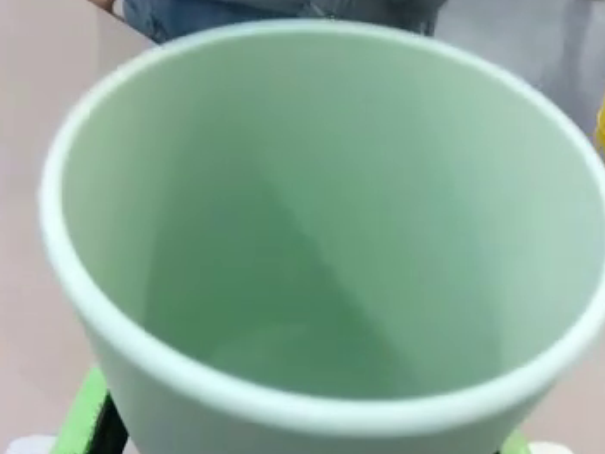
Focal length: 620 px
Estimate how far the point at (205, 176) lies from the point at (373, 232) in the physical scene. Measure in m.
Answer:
0.038 metres
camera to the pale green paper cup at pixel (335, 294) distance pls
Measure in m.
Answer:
0.145 metres
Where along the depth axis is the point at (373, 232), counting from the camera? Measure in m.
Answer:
0.134 metres
